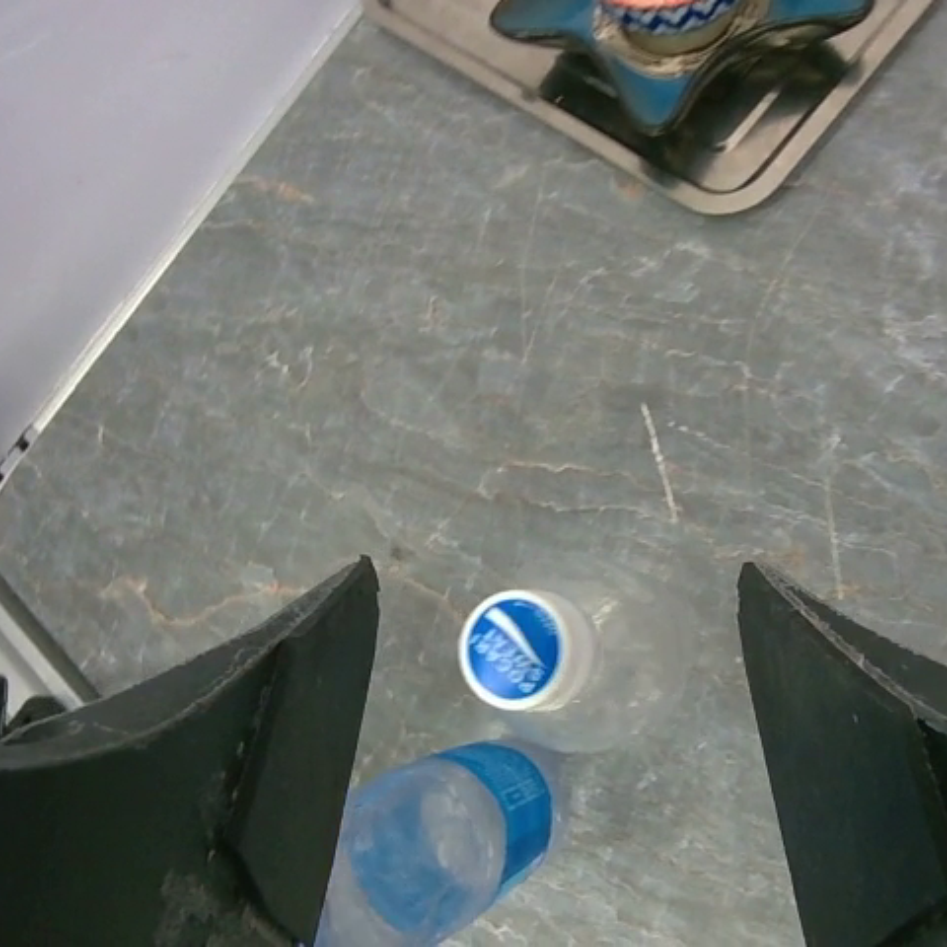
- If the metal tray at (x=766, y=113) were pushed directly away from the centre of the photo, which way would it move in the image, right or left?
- Right.
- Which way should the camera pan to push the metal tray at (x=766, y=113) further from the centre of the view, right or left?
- Left.
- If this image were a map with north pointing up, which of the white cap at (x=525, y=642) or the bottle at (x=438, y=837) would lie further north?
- The white cap.
